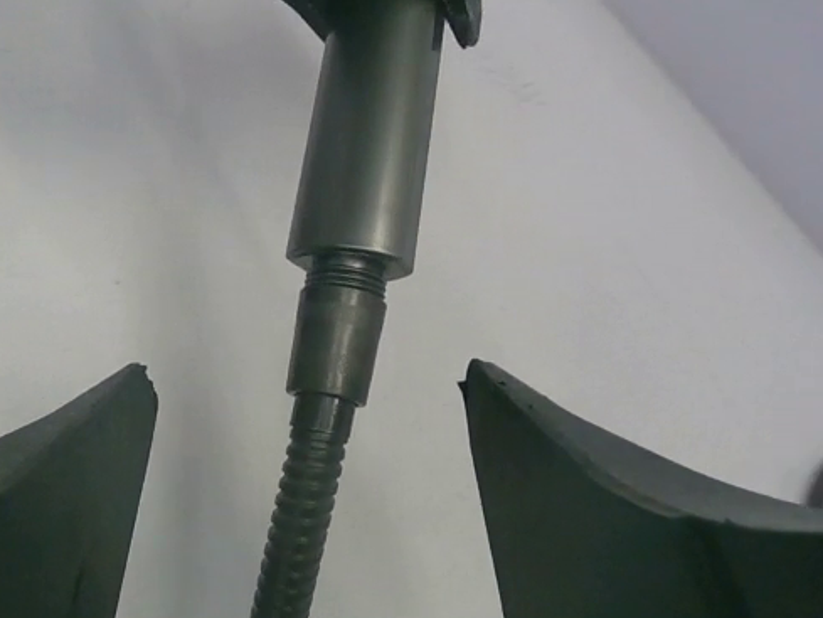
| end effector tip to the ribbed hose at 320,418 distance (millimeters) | 9 |
